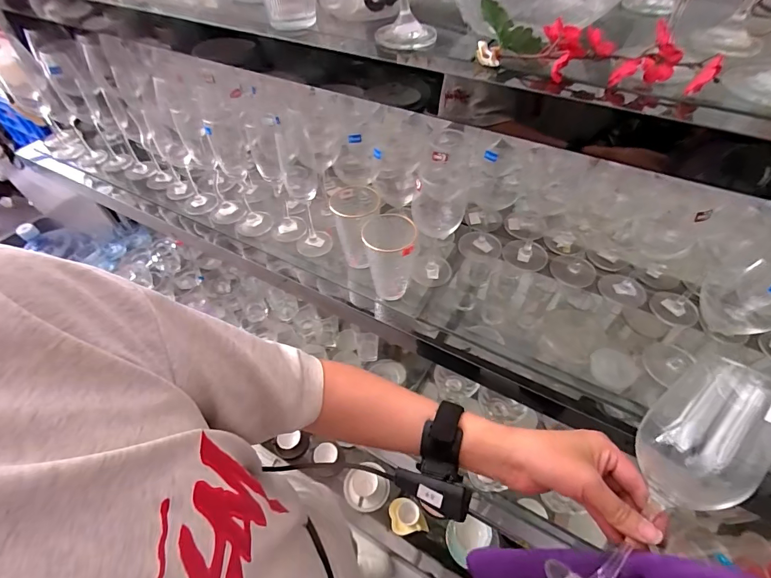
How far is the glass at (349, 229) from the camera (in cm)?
67.2
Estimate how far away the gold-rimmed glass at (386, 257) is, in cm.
62.2
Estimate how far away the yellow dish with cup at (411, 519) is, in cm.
116.0
